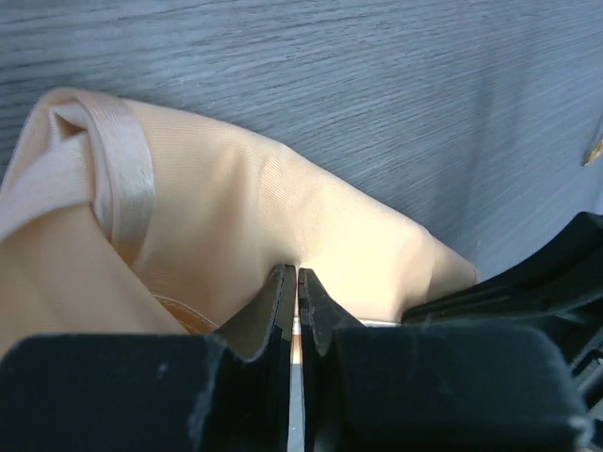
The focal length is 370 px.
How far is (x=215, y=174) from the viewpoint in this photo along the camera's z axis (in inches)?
4.49

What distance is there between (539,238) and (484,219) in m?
0.169

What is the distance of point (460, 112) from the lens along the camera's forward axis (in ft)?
0.672

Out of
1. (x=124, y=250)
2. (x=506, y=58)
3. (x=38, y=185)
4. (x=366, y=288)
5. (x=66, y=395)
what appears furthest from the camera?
(x=506, y=58)

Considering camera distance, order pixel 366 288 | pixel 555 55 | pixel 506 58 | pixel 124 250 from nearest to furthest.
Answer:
pixel 124 250 < pixel 366 288 < pixel 506 58 < pixel 555 55

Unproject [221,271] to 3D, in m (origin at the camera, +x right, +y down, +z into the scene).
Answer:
(-0.028, 0.015, 0.127)

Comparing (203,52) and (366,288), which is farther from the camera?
(366,288)

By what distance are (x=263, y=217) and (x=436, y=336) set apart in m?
0.102

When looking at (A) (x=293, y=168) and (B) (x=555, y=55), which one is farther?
(B) (x=555, y=55)

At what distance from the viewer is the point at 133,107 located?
9.5 centimetres

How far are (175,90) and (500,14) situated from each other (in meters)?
0.184

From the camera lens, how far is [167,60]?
100mm

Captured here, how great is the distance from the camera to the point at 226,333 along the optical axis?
80 mm

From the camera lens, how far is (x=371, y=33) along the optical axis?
14.3cm

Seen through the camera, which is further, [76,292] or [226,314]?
[226,314]

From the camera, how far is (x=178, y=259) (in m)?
0.119

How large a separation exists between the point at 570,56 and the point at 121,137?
324mm

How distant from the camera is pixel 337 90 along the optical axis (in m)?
0.143

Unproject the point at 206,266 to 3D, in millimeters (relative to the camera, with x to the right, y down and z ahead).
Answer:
(-32, 13, 124)

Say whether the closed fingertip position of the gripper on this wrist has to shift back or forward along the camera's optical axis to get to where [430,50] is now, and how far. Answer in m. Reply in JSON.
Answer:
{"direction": "forward", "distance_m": 0.019}

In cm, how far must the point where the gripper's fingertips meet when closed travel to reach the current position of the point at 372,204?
4.9

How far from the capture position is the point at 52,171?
0.087 metres

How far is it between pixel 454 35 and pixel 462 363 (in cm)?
18.8

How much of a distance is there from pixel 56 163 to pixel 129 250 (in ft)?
0.101

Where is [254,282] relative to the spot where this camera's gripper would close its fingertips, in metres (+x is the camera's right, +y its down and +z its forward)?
(-0.014, 0.001, -0.014)

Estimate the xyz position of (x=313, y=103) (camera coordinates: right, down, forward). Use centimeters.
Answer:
(0.4, -4.6, 13.7)

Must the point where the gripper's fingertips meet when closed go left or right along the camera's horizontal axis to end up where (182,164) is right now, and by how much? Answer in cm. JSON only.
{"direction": "left", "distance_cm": 3.1}
